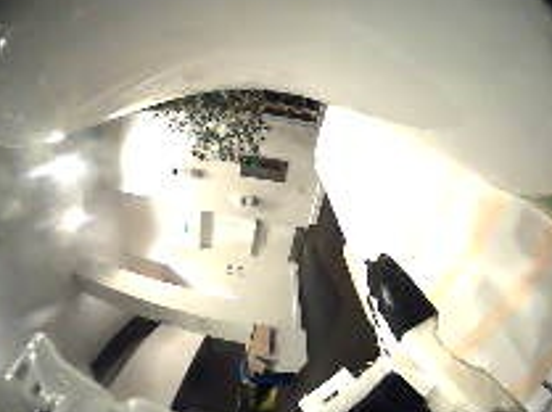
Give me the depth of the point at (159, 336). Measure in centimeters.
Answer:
Around 330.4 centimeters
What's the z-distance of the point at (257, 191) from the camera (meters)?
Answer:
Around 3.119 meters
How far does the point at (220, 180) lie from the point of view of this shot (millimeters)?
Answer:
Around 3038 millimeters
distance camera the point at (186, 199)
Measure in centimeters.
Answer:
Around 311.6 centimeters
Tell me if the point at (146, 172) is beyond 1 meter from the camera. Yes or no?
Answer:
Yes
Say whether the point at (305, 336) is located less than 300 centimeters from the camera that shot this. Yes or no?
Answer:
Yes
